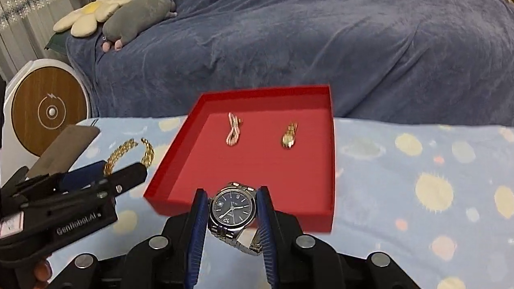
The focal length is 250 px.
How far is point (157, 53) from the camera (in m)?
0.976
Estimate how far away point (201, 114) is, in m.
0.476
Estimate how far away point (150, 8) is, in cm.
115.0
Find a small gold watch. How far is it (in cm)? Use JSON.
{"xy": [288, 136], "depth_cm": 38.8}
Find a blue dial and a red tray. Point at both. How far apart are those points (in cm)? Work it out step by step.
Blue dial: at (233, 206), depth ≈ 12.2 cm
Red tray: at (324, 215), depth ≈ 23.4 cm
Difference across the image ≈ 10.6 cm
Depth difference = 23.4 − 12.2 = 11.2 cm
Total distance = √(difference across the image² + depth difference²) = √(10.6² + 11.2²) = 15.4 cm
